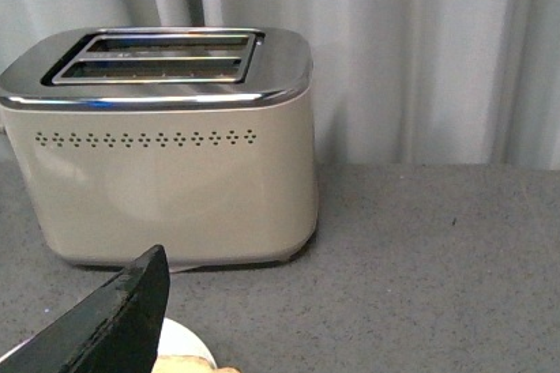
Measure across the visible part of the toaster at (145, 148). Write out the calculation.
Real span ≈ 23.5 cm
Edge pixels: (14, 151), (312, 145)
Span in pixels = √((312 - 14)² + (151 - 145)²) = 298 px
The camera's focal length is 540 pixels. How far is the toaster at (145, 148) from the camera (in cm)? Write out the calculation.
Distance = focal length × real span / span in pixels = 540 × 23.5 / 298 = 42.6 cm
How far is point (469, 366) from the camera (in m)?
0.41
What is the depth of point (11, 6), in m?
0.58
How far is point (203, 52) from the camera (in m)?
0.47
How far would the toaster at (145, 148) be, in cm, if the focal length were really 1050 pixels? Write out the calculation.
Distance = focal length × real span / span in pixels = 1050 × 23.5 / 298 = 82.8 cm
